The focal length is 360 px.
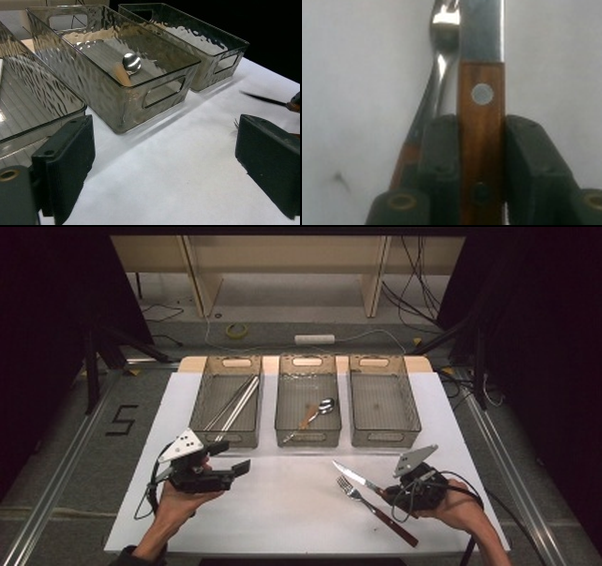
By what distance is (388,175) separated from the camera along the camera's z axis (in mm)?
151

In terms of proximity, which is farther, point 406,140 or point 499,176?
point 406,140

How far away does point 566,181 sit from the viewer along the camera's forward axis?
0.228ft

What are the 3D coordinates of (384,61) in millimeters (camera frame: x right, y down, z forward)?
(-31, -23, 164)

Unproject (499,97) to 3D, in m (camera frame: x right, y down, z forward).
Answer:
(0.012, -0.004, 0.089)

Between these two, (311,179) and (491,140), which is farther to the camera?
(311,179)

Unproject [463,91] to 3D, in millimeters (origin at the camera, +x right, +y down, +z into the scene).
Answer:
(3, -5, 90)

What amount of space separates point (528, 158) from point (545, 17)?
0.358ft

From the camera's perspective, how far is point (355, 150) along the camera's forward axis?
0.507ft

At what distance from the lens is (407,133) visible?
15.5cm

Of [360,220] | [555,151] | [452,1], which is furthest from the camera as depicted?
[452,1]

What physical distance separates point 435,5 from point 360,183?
0.288 ft

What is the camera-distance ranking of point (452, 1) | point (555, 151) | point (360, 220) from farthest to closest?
point (452, 1) > point (360, 220) > point (555, 151)

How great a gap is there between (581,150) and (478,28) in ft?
0.28

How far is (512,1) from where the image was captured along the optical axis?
16.9 cm

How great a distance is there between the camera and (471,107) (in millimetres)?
89

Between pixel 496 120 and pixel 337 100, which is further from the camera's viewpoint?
pixel 337 100

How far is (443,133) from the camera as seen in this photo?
87 millimetres

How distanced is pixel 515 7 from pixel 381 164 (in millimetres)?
95

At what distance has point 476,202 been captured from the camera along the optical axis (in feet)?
0.29

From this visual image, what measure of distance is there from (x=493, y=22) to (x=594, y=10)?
95mm

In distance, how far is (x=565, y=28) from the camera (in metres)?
0.16

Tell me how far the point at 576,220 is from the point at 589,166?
94 mm
